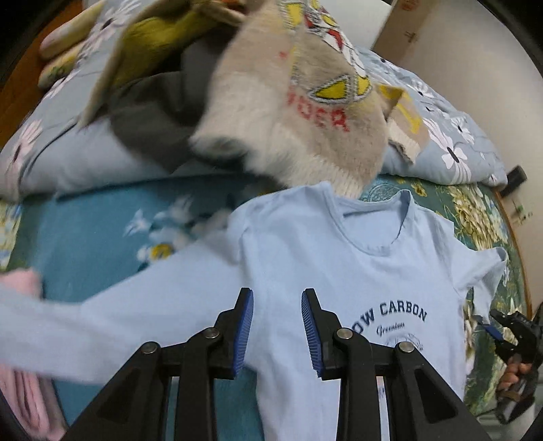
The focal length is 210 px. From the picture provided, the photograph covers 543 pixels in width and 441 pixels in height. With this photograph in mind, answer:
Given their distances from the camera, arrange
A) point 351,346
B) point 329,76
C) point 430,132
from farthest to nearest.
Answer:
point 430,132 → point 329,76 → point 351,346

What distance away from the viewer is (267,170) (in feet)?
0.68

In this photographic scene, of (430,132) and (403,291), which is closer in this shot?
(403,291)

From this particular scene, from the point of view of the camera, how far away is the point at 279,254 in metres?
0.22

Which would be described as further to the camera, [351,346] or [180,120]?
[180,120]

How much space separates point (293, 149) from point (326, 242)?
4.47 inches

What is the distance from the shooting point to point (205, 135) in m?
0.15

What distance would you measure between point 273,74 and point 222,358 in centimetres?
21.4

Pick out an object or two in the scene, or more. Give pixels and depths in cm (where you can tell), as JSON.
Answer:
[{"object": "blue flowered quilt", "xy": [451, 142]}, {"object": "light blue long-sleeve shirt", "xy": [339, 271], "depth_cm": 22.6}]

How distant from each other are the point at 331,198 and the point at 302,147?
0.07m

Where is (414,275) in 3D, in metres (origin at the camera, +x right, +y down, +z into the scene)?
(0.202, 0.056, 0.247)

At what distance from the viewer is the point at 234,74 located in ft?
0.46

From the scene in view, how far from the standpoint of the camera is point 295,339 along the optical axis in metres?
0.18

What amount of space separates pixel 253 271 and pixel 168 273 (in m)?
0.09

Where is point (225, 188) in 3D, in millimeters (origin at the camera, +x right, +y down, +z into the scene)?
(-62, -62, 263)

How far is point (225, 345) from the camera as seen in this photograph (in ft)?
0.24

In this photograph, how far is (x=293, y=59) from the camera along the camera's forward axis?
0.17m

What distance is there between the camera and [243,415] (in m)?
0.15
